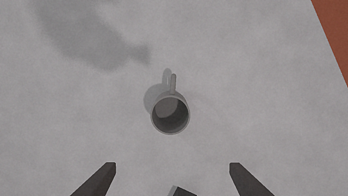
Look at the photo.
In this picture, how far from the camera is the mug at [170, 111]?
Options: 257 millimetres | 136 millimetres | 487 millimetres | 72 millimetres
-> 487 millimetres
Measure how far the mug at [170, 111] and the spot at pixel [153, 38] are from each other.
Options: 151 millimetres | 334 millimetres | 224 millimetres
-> 151 millimetres
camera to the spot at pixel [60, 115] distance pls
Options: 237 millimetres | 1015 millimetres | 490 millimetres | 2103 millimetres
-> 490 millimetres
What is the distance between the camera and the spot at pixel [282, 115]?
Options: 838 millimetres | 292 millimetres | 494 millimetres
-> 494 millimetres
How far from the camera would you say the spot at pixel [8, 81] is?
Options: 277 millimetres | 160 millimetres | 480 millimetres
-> 480 millimetres
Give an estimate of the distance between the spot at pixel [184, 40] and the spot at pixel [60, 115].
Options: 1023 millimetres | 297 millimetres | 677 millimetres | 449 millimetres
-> 297 millimetres
